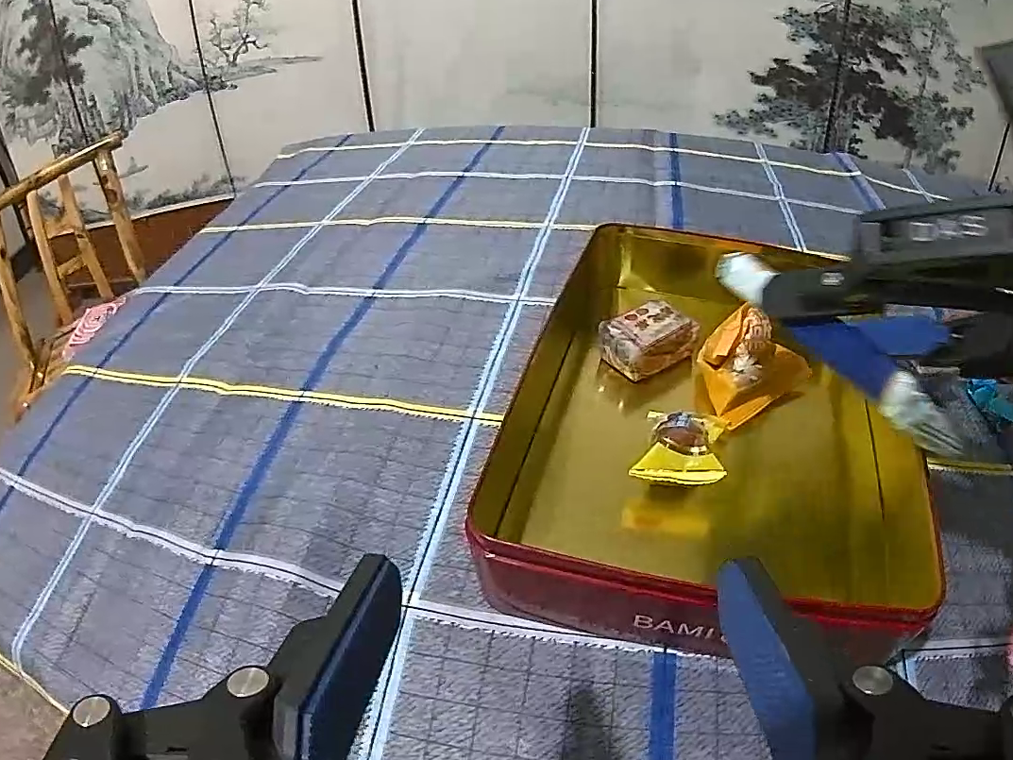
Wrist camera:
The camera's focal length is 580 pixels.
Prompt: the tin at (x=896, y=557) vs the orange packet at (x=746, y=362), which is further away
Response: The orange packet is the farther one.

Prompt: Out of the small yellow sweet at (x=681, y=448) and the brown-patterned cake at (x=648, y=336), which is closer in?
Response: The small yellow sweet is nearer the lens.

Prompt: How long is the brown-patterned cake at (x=648, y=336) please? Round it.
Response: About 6 cm.

Prompt: Estimate the distance that separates the brown-patterned cake at (x=648, y=336) and the small yellow sweet at (x=681, y=448). Round it.
Response: 8 cm

Prompt: How wide should I open the fingers to get around the brown-patterned cake at (x=648, y=336)? Round it.
Response: It's about 4 cm across.

Prompt: what depth is the cloth at (x=234, y=357) at
Round it.
Response: Its depth is about 34 cm.

